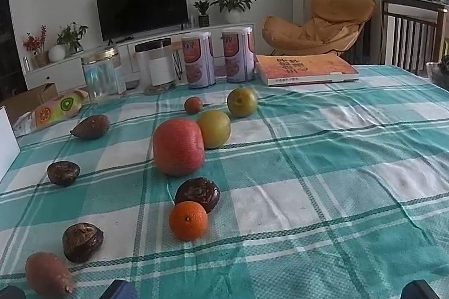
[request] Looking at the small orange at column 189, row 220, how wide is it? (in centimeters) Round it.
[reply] around 4 cm
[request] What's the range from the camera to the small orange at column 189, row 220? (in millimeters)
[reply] around 263 mm
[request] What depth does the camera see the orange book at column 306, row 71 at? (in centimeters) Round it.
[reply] around 62 cm
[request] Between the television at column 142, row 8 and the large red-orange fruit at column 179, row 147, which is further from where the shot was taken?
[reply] the television
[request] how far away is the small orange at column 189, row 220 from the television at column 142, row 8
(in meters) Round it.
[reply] around 2.94 m
